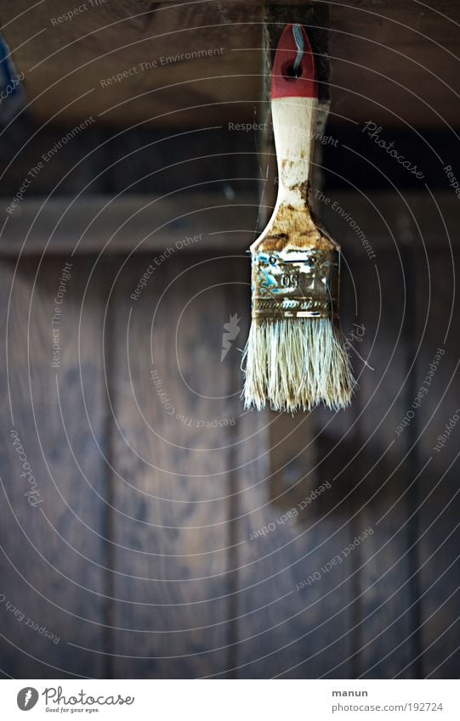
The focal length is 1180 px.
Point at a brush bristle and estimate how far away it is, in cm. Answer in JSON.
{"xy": [297, 365], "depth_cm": 68.4}
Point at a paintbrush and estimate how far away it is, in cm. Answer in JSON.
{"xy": [294, 262], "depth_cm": 67.3}
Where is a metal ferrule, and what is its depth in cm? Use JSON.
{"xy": [295, 284], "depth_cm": 67.6}
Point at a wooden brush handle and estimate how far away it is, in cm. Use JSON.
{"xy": [293, 116], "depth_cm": 67.3}
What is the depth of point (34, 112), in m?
0.734
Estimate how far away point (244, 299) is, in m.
0.738
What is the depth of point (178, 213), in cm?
72.9
